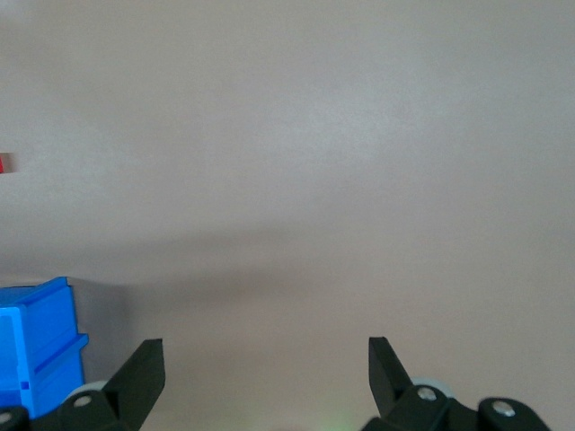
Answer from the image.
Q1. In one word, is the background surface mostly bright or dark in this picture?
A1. Bright

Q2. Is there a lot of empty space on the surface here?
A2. Yes, most of it is bare.

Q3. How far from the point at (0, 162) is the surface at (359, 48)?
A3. 26.6 inches

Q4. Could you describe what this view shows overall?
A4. A mostly empty, pale greyish-beige surface fills the view, with soft shadows and a faint sheen. A blue plastic container sits at the lower left, and a bit of something red peeks in at the left edge. Two black gripper fingers with metal screws reach in from the bottom.

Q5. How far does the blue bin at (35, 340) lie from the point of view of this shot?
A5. 21.4 inches

